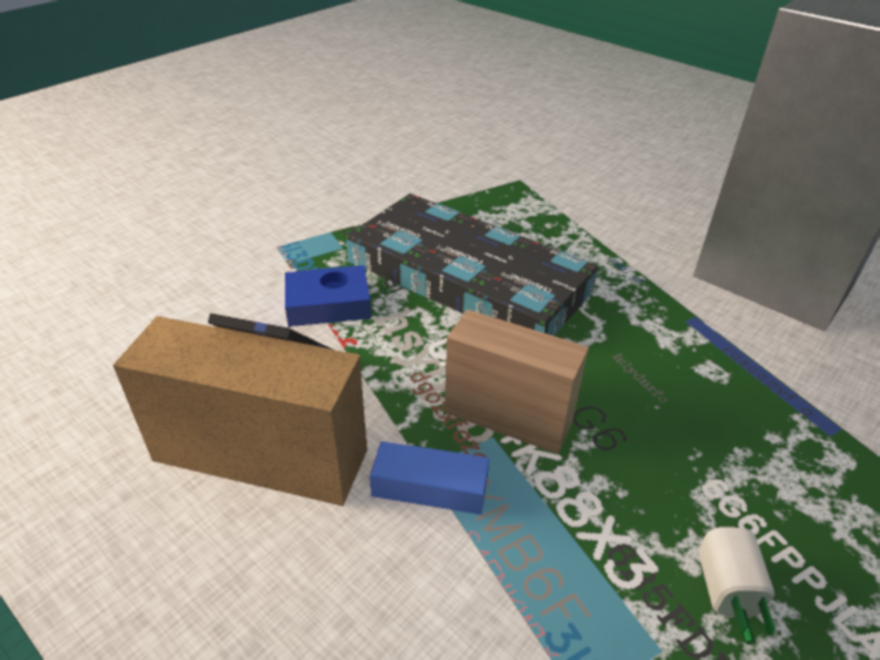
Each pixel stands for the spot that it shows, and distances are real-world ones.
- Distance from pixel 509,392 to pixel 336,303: 16cm
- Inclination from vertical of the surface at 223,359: 90°
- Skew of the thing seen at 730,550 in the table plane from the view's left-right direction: 87°
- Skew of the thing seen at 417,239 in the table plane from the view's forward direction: 55°
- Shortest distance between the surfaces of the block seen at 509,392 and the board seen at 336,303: 9cm
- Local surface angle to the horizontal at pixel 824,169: 90°
